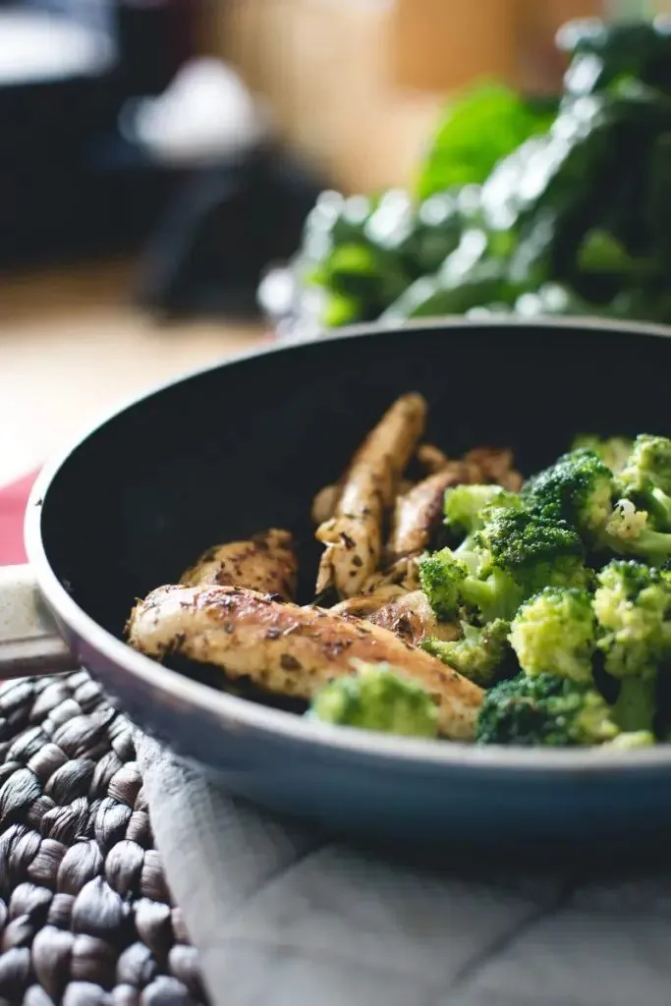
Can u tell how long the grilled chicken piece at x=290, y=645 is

Probably 10.2 cm.

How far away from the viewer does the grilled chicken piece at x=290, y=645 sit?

About 48.2 cm from the camera.

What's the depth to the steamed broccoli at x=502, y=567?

Approximately 52.9 cm.

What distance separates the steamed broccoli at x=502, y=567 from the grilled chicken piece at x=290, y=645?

8.2 cm or so.

